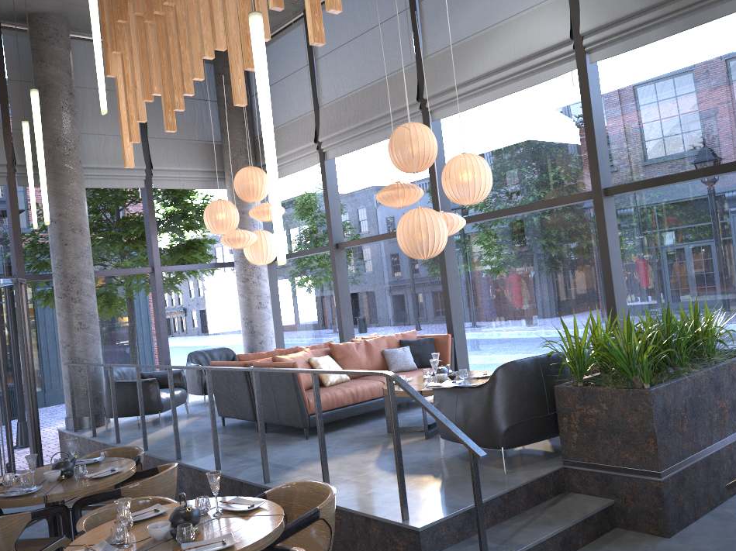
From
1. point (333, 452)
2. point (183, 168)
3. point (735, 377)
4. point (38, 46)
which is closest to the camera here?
point (735, 377)

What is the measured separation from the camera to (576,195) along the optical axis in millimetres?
6589

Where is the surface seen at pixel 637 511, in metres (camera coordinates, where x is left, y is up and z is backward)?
(-1.68, -1.48, -4.30)

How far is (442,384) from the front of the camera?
5075 millimetres

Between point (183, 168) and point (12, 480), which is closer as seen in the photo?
point (12, 480)

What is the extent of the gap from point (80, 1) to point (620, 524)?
8433 millimetres

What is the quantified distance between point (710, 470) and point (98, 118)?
342 inches

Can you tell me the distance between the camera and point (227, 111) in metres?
10.5

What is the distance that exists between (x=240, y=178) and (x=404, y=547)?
19.9ft

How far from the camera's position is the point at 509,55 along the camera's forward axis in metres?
6.97

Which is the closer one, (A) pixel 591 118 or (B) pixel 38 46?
(A) pixel 591 118

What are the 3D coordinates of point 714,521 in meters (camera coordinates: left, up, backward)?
(-2.19, -1.55, -4.34)

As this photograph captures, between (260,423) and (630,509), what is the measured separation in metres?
2.60

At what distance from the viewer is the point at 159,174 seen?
10.2 metres

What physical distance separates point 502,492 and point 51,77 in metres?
7.74

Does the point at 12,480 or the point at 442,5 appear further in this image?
the point at 442,5

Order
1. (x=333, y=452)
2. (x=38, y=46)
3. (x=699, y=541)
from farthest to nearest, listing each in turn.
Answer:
(x=38, y=46)
(x=333, y=452)
(x=699, y=541)

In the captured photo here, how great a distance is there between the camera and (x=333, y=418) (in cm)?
668

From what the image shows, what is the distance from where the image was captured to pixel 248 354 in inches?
293

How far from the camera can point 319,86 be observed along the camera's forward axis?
951 cm

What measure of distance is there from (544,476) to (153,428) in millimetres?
5212

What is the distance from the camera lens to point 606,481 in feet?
14.6

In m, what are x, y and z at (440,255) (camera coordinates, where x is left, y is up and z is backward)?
(-0.84, 0.23, -7.94)
